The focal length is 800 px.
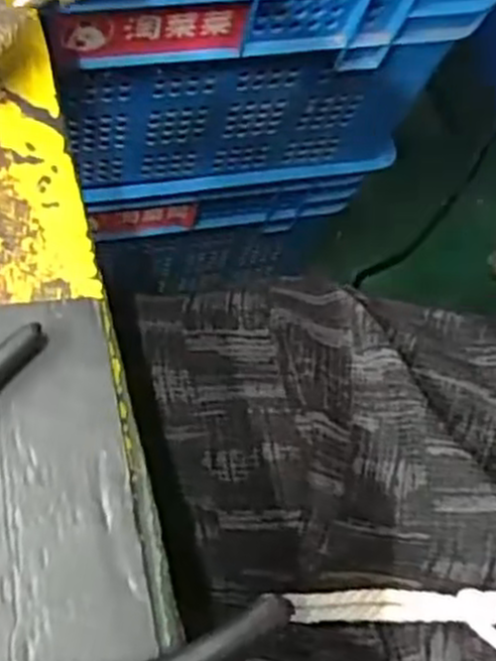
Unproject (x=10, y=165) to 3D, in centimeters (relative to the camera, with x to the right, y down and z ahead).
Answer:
(-9.5, -6.6, 30.7)

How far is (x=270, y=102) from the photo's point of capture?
738mm

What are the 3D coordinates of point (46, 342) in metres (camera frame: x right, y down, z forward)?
(-0.072, 0.004, 0.278)

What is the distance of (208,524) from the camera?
0.404m

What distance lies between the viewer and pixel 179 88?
0.684 meters

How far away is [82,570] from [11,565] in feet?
0.073

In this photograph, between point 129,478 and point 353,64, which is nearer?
point 129,478

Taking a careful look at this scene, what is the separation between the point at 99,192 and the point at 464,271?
716 mm

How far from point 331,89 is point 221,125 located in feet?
0.343

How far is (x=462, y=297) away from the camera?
1351 mm

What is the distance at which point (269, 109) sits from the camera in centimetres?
74.8

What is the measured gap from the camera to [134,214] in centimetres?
87.0

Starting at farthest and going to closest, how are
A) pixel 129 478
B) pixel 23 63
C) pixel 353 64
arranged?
pixel 353 64 → pixel 23 63 → pixel 129 478

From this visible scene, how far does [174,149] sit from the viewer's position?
2.548 feet

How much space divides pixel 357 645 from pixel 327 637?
0.014 m

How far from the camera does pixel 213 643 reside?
0.790 ft

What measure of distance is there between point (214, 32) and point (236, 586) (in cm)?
41.9

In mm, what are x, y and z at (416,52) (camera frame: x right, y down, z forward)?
(142, -242, 713)

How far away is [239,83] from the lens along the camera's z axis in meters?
0.699

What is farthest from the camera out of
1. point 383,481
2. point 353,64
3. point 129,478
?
point 353,64

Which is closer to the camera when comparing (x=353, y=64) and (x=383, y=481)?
(x=383, y=481)

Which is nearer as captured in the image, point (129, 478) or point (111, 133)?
point (129, 478)

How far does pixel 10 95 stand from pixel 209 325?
0.167 m
